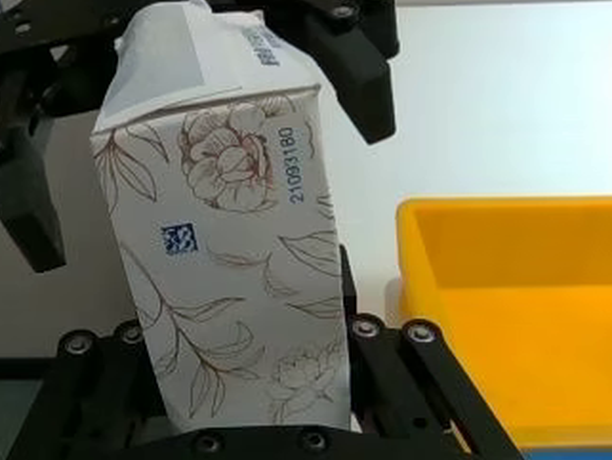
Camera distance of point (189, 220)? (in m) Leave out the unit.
0.136
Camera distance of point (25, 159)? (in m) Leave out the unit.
0.186
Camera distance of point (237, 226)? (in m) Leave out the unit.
0.138
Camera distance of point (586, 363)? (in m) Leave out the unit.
0.463
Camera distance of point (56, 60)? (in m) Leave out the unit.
0.204
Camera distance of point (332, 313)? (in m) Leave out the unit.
0.148
